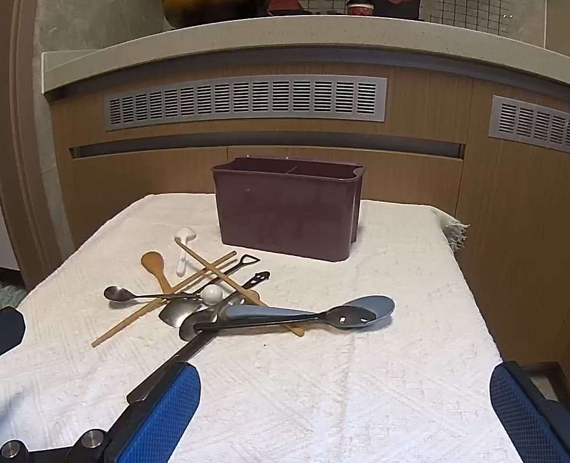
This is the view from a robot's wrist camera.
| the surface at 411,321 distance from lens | 12 inches |
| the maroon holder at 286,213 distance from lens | 16 inches |
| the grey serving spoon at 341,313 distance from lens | 12 inches |
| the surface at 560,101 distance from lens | 18 inches |
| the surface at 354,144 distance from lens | 24 inches |
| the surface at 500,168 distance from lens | 21 inches |
